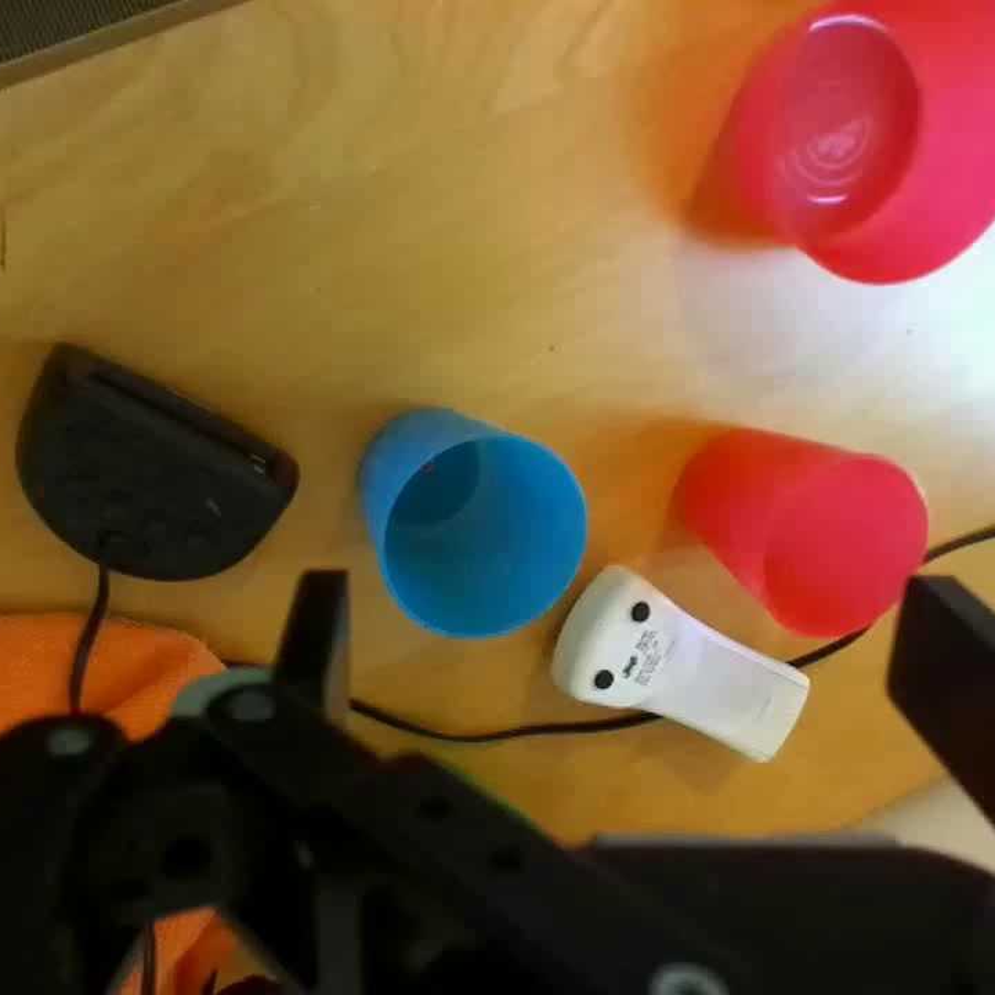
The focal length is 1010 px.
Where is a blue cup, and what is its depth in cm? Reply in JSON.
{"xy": [471, 499], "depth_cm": 43.6}
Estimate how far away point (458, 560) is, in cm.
41.7
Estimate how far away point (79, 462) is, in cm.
35.2
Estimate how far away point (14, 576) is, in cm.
39.9
